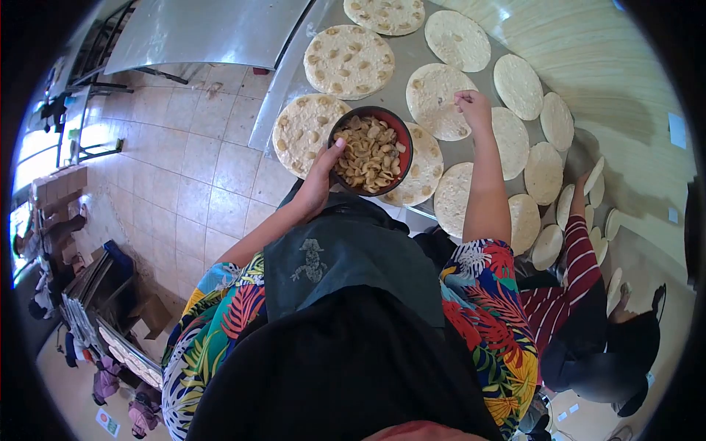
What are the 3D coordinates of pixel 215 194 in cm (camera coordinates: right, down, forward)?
(-90.1, -24.2, 122.3)

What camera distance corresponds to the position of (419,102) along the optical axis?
0.45 meters

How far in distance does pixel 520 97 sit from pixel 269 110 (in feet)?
2.26

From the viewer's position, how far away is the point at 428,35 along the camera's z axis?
380 millimetres

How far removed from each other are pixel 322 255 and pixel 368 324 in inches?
4.03

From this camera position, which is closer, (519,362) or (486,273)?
(519,362)

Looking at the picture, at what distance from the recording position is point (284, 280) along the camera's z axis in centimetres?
21.4

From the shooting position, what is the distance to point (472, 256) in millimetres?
315

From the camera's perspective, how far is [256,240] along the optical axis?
12.50 inches

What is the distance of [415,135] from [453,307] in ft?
1.30

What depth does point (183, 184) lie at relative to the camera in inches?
46.15

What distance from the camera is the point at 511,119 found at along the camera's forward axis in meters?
0.46

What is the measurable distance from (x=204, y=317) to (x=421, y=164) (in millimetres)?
510

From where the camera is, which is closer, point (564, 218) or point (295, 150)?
point (295, 150)

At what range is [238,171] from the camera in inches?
47.18

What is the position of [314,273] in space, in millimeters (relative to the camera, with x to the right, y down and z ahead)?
(-44, 42, 226)

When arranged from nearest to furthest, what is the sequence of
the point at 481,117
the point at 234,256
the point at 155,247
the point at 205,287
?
the point at 205,287 < the point at 234,256 < the point at 481,117 < the point at 155,247

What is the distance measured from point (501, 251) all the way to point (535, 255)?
620mm

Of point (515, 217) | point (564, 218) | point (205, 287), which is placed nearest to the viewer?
point (205, 287)

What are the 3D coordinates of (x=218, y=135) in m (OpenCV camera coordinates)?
(-0.853, -0.594, 1.109)

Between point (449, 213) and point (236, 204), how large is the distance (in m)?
1.23

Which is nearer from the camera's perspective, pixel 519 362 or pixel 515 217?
pixel 519 362

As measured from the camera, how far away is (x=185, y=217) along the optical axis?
3.984 ft
